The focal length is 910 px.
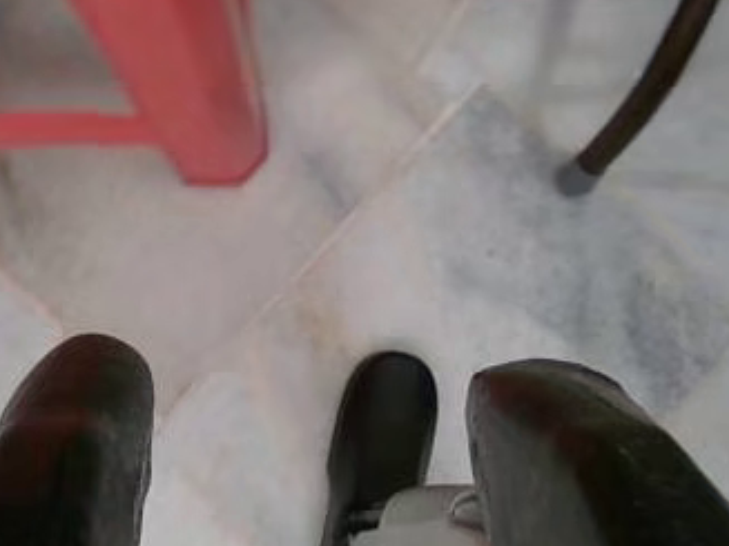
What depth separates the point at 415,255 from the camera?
0.676 meters

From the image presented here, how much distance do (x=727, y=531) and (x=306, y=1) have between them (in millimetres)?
656

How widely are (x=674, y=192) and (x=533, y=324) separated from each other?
142mm

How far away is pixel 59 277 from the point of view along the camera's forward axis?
0.641 metres

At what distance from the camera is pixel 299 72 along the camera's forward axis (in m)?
0.677

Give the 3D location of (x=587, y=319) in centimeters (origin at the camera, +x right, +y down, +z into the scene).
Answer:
(16.1, 3.5, 68.8)

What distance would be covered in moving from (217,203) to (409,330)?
0.168m

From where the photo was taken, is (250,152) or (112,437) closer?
(112,437)

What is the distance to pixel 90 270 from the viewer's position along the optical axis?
0.643 meters

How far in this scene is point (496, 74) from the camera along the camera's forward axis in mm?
693

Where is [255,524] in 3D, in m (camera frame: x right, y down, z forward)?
(-0.079, 0.182, 0.640)

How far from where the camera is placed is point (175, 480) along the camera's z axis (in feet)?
2.088

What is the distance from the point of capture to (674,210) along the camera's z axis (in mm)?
702

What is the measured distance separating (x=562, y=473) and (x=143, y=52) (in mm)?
388

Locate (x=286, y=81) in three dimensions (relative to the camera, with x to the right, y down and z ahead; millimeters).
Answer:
(-59, -141, 675)

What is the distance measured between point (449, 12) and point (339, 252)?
0.641ft

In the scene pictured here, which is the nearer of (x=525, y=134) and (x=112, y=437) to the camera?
(x=112, y=437)

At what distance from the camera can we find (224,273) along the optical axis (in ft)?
2.150

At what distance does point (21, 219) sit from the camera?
641 millimetres

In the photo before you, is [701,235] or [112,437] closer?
[112,437]

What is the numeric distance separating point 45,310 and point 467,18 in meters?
0.376
